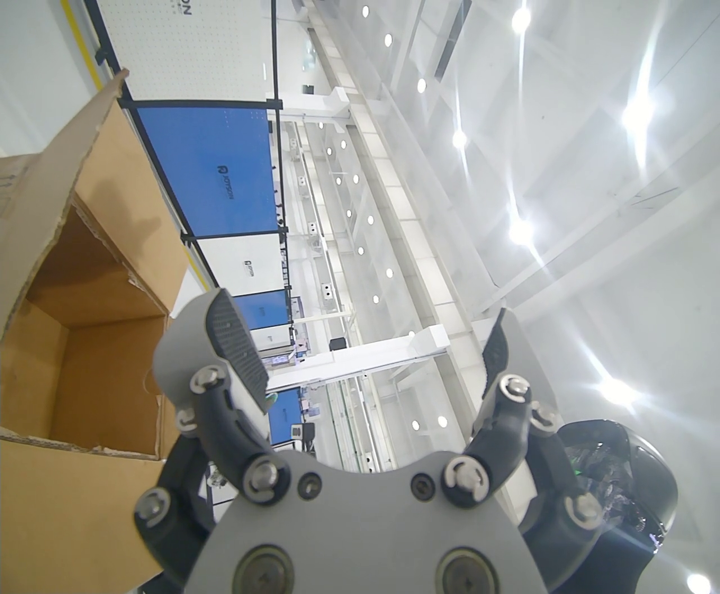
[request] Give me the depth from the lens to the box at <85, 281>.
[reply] About 0.33 meters
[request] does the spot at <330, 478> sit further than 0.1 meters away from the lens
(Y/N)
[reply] N
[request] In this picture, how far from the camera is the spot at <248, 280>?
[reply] About 3.86 meters
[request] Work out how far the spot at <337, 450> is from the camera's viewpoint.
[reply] About 6.63 meters
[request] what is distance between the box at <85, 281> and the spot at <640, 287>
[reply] About 4.16 meters
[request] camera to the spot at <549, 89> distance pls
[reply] About 3.32 meters
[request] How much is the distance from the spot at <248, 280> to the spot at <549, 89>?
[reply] About 4.84 meters
